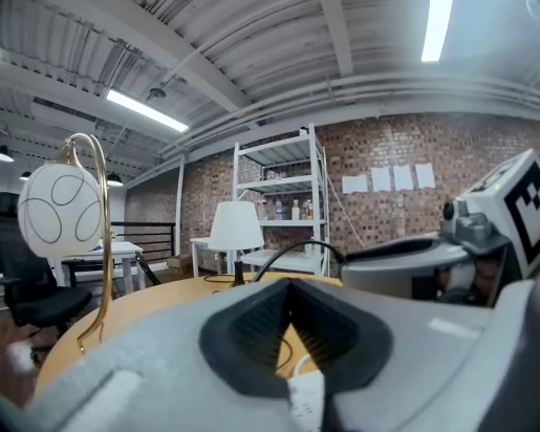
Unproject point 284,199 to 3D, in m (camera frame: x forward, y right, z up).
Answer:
(1.935, 0.182, 0.202)

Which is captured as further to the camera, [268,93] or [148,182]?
[148,182]

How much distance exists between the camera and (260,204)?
1620 millimetres

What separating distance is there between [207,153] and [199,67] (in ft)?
5.434

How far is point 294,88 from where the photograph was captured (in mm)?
1665

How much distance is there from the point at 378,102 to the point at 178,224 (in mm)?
3736

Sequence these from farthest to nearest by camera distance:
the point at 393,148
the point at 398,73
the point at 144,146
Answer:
the point at 144,146, the point at 393,148, the point at 398,73

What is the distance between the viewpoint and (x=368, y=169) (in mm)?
1503

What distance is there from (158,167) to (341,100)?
3905 millimetres

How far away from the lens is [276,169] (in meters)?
2.000

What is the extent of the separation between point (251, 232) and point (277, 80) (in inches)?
78.78

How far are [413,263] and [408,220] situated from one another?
182.5 cm

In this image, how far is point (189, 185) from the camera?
2861 millimetres

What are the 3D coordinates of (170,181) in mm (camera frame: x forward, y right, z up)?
(3195, -2259, 730)

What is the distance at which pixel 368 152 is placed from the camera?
58.84 inches

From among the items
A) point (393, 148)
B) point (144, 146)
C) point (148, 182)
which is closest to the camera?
point (393, 148)

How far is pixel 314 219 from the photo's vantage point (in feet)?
4.125

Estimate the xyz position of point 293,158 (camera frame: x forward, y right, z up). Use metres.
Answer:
(1.821, 0.279, 0.700)

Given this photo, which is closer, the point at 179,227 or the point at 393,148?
the point at 393,148

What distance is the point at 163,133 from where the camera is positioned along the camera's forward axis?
2.255m

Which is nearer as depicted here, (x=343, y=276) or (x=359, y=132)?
(x=343, y=276)

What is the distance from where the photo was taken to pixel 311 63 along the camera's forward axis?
1.240 m

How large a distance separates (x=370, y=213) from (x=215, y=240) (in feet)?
5.278
